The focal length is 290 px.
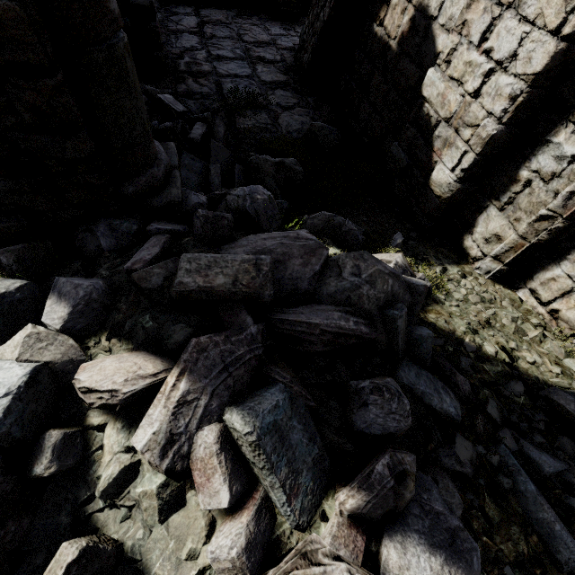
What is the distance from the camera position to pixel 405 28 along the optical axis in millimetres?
4242

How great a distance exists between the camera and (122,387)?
4.85 feet

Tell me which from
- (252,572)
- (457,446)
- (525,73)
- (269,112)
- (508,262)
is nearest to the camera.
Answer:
(252,572)

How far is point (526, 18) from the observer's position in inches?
99.2

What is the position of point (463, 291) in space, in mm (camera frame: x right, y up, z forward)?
(2081, -48, 3406)

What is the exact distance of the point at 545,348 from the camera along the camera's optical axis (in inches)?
118

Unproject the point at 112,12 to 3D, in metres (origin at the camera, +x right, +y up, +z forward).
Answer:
(-1.16, 1.83, 1.91)

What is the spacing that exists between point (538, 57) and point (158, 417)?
400 cm

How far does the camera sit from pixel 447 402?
229 centimetres

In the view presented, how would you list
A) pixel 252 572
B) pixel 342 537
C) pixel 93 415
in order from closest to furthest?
pixel 252 572
pixel 342 537
pixel 93 415

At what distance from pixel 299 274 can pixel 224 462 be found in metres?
1.37

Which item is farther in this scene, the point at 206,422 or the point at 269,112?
the point at 269,112

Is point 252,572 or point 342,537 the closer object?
point 252,572

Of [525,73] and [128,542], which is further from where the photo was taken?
[525,73]

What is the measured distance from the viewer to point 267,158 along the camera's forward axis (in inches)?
169

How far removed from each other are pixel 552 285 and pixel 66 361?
451cm

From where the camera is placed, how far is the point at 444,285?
342cm

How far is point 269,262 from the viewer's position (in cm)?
202

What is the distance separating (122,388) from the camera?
1480 mm

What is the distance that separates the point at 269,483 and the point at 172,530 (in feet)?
1.78

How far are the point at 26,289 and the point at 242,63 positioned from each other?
772 centimetres

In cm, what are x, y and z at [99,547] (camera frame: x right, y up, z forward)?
(-89, -123, 136)

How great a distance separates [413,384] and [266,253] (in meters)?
1.55
